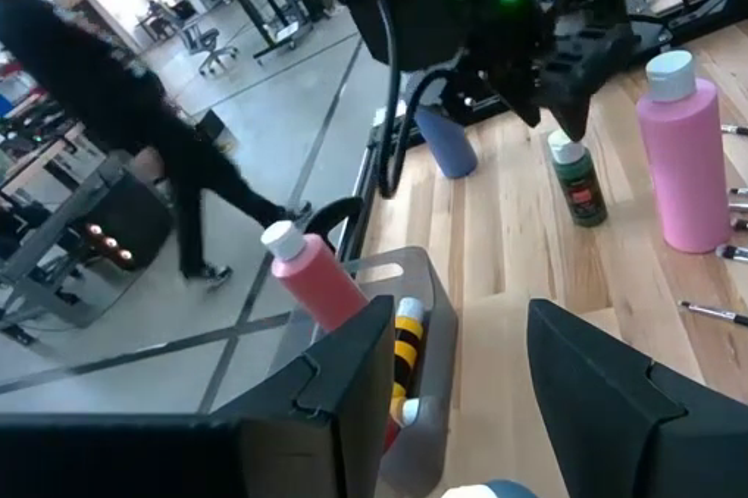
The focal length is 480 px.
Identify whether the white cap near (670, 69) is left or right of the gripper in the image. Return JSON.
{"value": "right"}
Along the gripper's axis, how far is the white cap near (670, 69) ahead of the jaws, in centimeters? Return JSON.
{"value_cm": 22.4}
